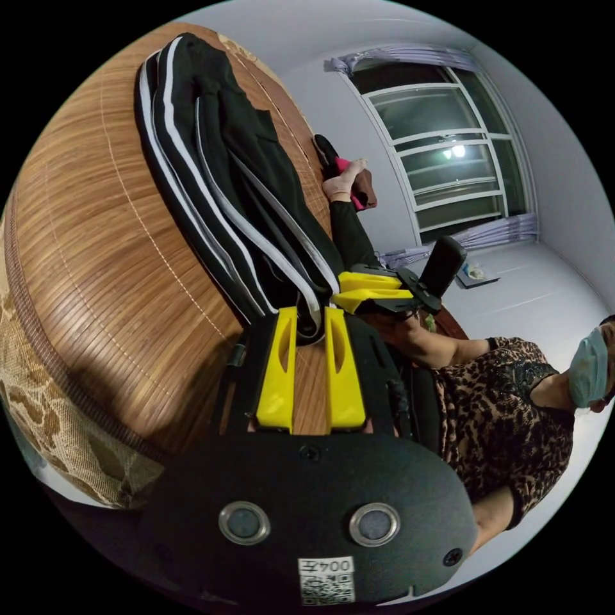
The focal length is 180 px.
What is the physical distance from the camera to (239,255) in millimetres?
156

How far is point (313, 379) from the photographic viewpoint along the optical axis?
0.955ft

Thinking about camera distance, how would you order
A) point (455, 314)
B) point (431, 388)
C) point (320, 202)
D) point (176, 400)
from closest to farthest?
point (176, 400) < point (431, 388) < point (320, 202) < point (455, 314)

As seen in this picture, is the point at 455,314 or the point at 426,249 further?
the point at 426,249

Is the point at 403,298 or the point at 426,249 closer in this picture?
the point at 403,298

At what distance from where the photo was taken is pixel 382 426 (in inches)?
2.26

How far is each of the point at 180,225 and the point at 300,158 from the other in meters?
0.59

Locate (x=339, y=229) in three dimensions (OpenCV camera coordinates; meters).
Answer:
(0.111, -0.311, 0.617)

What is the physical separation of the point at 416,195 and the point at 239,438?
8.634ft

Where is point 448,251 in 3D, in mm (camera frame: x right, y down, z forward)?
(182, -81, 186)

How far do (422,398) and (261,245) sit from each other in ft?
1.32

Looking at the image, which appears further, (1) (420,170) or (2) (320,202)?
(1) (420,170)

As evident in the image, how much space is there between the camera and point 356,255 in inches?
22.68

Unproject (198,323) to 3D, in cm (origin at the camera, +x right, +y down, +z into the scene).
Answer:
(-9.5, 0.8, 13.8)

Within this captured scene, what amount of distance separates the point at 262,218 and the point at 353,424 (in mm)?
194

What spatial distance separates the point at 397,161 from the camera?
1455 millimetres

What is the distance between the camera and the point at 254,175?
0.524ft

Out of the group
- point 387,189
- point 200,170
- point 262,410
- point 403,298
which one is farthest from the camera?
point 387,189

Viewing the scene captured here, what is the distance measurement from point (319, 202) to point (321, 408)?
0.62 m

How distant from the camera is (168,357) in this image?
107mm

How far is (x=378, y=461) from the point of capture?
4.3 cm

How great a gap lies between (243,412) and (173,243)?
14.9 centimetres

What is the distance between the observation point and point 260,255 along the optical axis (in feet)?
0.58
